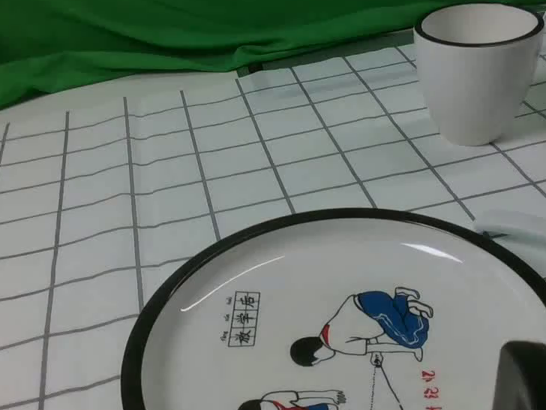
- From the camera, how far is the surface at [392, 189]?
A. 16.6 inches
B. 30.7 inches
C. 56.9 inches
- A
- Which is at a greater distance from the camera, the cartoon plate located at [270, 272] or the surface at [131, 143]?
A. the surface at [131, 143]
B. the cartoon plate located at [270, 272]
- A
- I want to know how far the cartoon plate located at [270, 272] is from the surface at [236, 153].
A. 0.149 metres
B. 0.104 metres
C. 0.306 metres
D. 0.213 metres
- A
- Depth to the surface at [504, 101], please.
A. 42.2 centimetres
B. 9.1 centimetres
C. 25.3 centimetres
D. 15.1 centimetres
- A
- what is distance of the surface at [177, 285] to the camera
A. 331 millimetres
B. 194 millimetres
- A
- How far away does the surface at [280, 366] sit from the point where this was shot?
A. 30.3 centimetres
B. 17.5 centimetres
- A
